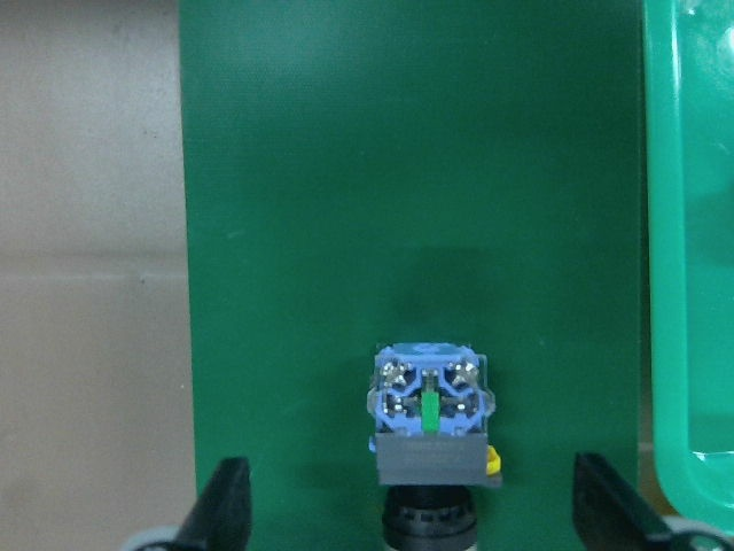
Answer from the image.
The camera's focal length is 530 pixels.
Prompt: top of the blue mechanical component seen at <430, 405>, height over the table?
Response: 9.7 cm

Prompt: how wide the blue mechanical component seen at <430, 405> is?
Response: 3.7 cm

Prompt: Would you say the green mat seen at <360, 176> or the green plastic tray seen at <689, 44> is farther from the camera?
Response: The green plastic tray

